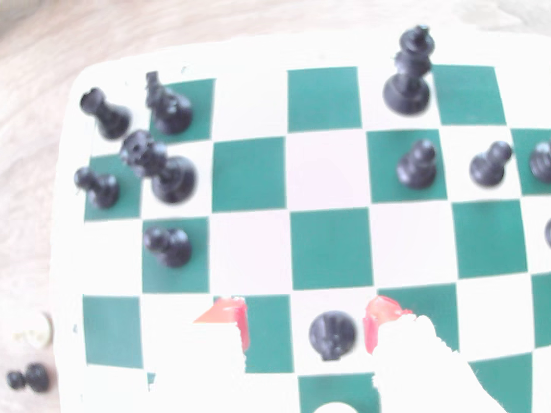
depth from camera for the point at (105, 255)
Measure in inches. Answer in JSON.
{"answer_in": 9.1}
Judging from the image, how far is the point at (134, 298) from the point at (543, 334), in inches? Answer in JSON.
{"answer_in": 7.9}
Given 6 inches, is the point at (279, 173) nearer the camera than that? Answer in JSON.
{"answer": false}
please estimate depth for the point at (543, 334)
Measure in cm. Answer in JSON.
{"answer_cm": 18.5}
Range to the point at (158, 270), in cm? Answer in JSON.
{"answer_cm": 22.3}
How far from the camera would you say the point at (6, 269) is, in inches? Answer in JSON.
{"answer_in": 9.5}
